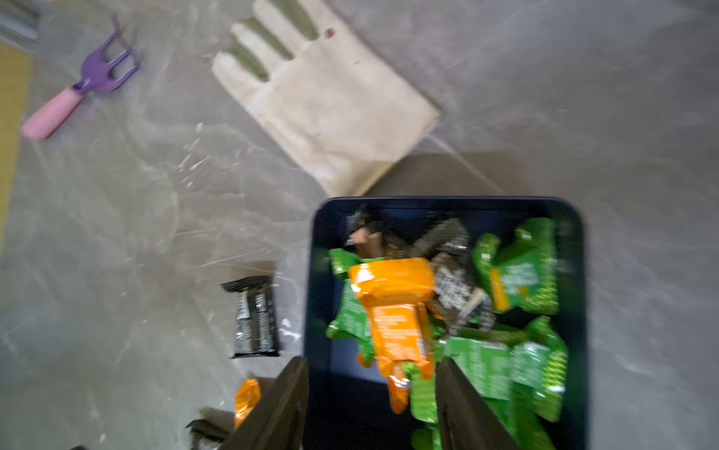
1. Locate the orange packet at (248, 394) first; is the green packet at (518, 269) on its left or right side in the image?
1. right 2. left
1
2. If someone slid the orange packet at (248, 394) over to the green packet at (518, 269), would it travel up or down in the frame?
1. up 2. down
1
